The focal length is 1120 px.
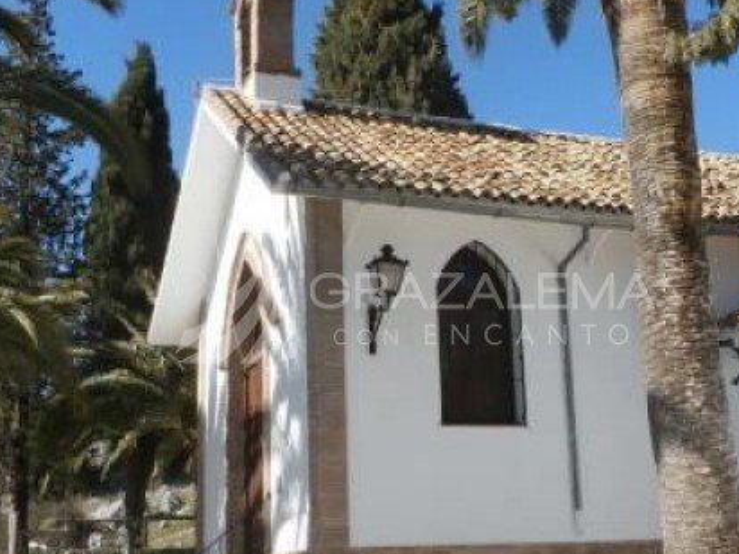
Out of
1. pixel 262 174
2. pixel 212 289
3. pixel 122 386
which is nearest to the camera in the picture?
pixel 262 174

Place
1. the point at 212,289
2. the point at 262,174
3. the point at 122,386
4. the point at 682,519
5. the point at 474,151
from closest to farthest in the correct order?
1. the point at 682,519
2. the point at 262,174
3. the point at 474,151
4. the point at 212,289
5. the point at 122,386

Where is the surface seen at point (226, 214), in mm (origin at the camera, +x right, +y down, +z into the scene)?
(-1947, -856, 15481)

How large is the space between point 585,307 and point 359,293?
8.61 ft

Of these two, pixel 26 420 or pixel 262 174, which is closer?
pixel 262 174

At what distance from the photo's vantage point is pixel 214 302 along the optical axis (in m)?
16.6

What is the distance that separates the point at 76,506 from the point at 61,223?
10.6 m

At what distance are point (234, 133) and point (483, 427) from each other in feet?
13.5

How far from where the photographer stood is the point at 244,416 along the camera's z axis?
1455 cm

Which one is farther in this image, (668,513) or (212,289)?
(212,289)

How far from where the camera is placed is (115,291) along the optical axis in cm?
3150

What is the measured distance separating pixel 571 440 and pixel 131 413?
16.8 metres

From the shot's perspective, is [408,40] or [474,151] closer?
[474,151]

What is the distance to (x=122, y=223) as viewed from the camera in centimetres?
3210

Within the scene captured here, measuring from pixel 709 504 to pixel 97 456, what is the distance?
85.7 ft

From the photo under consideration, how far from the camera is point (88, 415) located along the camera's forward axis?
87.8ft

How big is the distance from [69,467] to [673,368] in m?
24.1

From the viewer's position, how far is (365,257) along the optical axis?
37.2 ft

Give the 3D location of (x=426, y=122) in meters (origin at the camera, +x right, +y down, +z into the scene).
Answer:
(0.77, -2.09, 15.26)

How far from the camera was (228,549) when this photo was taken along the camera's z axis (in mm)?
13989

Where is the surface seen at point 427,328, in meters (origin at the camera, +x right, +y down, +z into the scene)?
(0.60, 0.53, 11.41)

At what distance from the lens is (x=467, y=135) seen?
1494 cm

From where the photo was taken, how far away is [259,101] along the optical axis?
14199 millimetres
